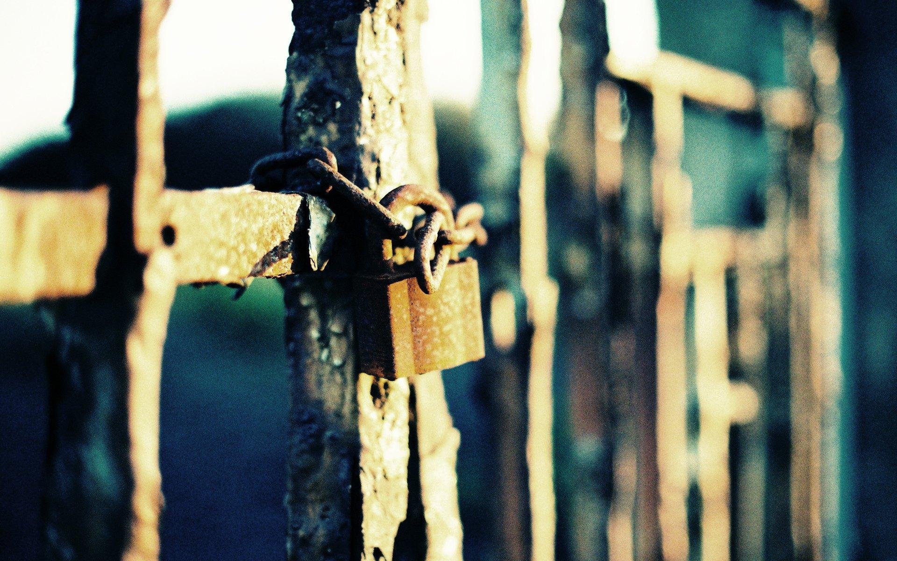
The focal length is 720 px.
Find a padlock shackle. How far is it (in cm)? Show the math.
Location: (400, 204)
Opposite edges: (370, 252), (434, 190)
Span in the image = sqrt((434 - 370)^2 + (252 - 190)^2) = 89 px
True span ≈ 3.2 cm
Depth = focal length * true span / span in the image = 720 * 3.2 / 89 = 25.9 cm
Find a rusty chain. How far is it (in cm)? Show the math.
Location: (382, 213)
Opposite edges: (262, 158), (482, 244)
Span in the image = sqrt((482 - 262)^2 + (244 - 158)^2) = 236 px
True span ≈ 8.4 cm
Depth = focal length * true span / span in the image = 720 * 8.4 / 236 = 25.6 cm
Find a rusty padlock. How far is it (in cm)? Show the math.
Location: (408, 302)
Opposite edges: (414, 373), (421, 187)
Span in the image = sqrt((421 - 414)^2 + (373 - 187)^2) = 186 px
True span ≈ 6.8 cm
Depth = focal length * true span / span in the image = 720 * 6.8 / 186 = 26.3 cm
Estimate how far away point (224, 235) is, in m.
0.225
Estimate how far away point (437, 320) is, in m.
0.273
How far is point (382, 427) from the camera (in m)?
0.284
